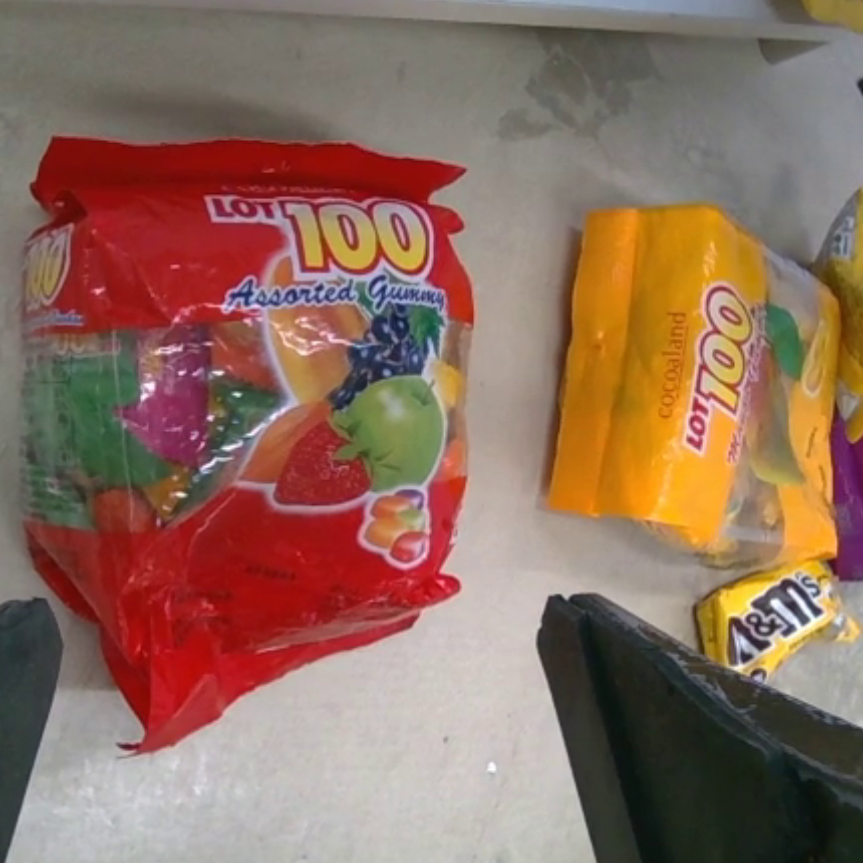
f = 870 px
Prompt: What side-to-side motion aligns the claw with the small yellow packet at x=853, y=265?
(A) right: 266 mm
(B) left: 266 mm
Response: (A)

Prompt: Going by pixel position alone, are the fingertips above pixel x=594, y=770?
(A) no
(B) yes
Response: (B)

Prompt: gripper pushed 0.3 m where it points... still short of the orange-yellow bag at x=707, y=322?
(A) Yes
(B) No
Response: (B)

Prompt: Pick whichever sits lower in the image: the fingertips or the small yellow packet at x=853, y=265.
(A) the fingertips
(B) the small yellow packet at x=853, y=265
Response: (A)

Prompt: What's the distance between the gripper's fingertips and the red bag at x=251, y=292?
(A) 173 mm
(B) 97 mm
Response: (B)

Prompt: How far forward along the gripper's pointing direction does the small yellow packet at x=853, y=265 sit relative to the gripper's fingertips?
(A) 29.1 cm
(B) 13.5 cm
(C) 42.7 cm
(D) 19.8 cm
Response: (A)

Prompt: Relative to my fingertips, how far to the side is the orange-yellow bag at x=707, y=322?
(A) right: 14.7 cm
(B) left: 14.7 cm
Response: (A)

